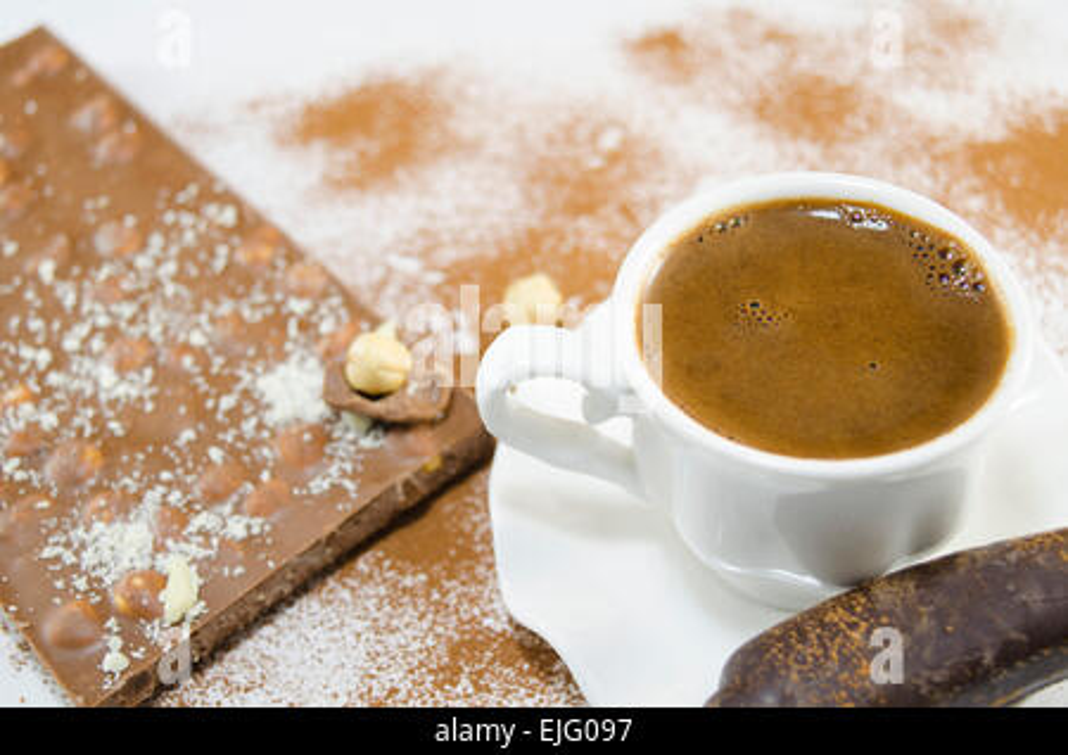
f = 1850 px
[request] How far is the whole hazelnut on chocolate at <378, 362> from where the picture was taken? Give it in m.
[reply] 0.341 m
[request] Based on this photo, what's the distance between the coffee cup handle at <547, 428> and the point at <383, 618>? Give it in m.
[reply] 0.057 m
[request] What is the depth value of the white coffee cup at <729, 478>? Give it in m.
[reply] 0.272 m
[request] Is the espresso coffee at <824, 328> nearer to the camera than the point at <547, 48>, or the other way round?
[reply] the espresso coffee at <824, 328>
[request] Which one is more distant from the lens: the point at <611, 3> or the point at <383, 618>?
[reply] the point at <611, 3>
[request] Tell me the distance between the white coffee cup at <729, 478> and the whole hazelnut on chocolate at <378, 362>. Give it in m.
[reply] 0.091 m
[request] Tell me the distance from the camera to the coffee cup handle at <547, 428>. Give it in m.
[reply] 0.299 m
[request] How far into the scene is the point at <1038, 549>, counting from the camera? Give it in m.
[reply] 0.279 m
